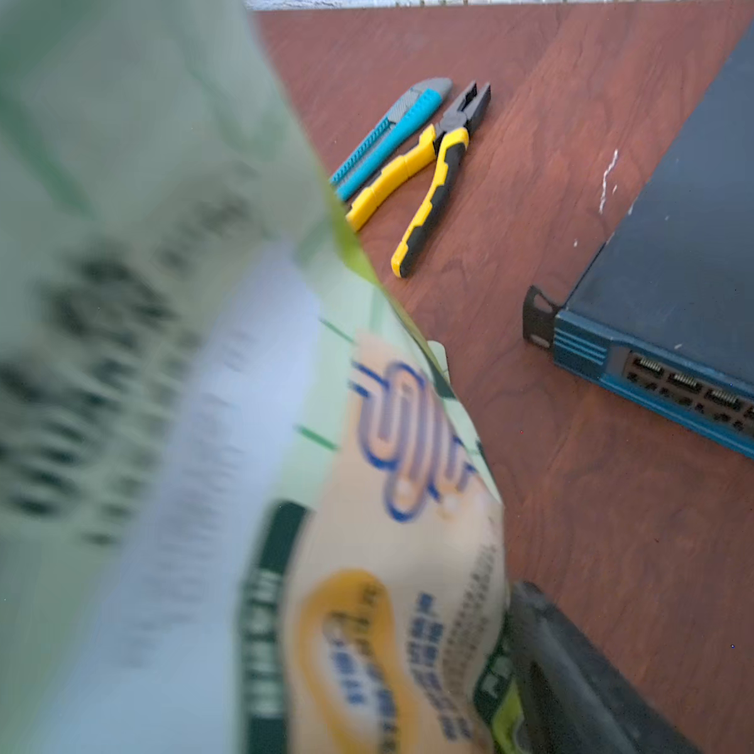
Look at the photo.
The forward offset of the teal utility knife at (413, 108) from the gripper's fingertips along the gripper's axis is 36cm.
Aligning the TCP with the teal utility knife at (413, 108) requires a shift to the right.
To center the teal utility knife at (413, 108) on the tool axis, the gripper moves 4cm right and 11cm up.
